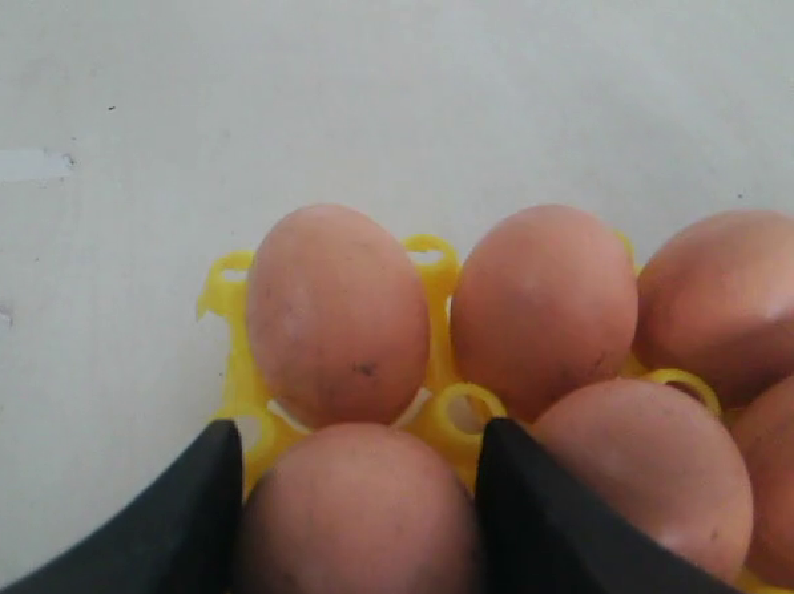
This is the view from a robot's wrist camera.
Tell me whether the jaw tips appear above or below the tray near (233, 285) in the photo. Below.
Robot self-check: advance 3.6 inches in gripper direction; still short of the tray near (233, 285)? No.
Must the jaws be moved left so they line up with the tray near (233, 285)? Yes.
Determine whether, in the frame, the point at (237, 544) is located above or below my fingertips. Below.
